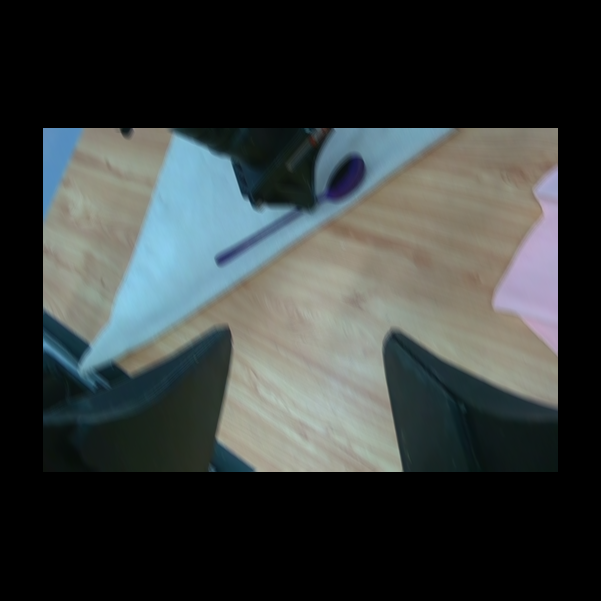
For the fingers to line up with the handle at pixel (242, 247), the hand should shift 3.0 inches to the left.
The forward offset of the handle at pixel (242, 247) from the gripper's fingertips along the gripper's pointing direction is 9.5 inches.
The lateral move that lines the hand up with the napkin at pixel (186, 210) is 6.4 inches to the left.
